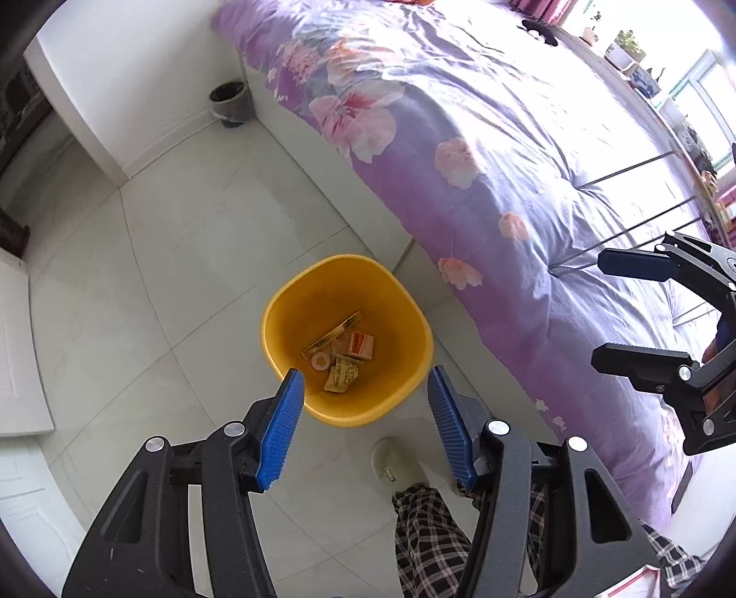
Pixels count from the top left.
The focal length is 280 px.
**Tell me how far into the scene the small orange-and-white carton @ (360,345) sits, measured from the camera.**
Approximately 56.8 centimetres

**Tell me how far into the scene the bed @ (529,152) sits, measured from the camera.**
Approximately 37.5 centimetres

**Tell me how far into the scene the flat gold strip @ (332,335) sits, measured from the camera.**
Approximately 58.0 centimetres

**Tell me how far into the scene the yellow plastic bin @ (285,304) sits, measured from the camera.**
Approximately 40.8 centimetres

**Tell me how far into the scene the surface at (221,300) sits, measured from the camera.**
Approximately 72.5 centimetres

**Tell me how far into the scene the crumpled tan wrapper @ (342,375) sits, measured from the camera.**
Approximately 53.6 centimetres

